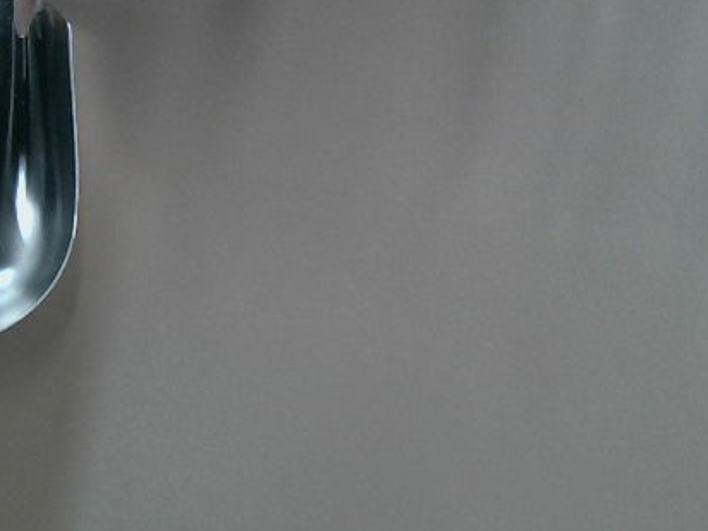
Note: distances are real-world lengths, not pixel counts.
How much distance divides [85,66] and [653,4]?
0.854 ft

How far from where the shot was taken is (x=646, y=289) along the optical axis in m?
0.392

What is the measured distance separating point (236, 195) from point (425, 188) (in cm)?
8.7

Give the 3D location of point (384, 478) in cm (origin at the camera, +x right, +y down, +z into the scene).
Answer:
(1.4, 10.0, 38.5)

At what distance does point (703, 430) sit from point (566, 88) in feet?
0.590

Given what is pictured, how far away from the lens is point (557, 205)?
37.9cm

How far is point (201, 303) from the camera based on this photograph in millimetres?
359

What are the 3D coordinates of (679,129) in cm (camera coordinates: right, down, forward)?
(15.2, -6.4, 38.3)

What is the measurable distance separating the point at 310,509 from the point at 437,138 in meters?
0.183

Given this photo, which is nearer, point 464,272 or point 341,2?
point 341,2

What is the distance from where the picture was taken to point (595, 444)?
40.0cm

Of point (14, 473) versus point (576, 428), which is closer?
point (14, 473)

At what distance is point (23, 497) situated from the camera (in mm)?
359

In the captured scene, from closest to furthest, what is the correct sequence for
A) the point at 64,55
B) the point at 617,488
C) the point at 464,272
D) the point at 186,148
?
1. the point at 64,55
2. the point at 186,148
3. the point at 464,272
4. the point at 617,488

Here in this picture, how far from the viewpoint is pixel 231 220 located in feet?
1.166

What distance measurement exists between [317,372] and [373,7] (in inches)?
6.62

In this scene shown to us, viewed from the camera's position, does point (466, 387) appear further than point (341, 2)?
Yes

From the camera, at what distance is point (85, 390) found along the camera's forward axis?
35.7 cm

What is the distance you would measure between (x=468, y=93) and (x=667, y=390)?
0.174 m

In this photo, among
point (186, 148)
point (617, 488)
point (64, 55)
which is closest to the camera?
point (64, 55)

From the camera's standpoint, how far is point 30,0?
319mm

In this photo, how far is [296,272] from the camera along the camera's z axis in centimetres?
36.4

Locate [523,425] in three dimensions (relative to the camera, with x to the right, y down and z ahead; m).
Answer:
(0.080, 0.075, 0.392)
